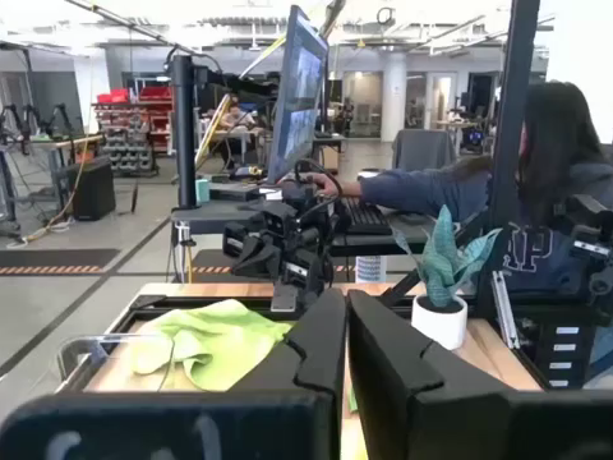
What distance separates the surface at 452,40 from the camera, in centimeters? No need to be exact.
Estimated at 449 cm.
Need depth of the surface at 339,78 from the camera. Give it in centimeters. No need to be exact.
Estimated at 463 cm.
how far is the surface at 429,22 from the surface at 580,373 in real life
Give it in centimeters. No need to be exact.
roughly 442 cm
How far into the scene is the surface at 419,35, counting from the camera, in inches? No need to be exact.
Close to 176 in.
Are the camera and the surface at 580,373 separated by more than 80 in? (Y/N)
N
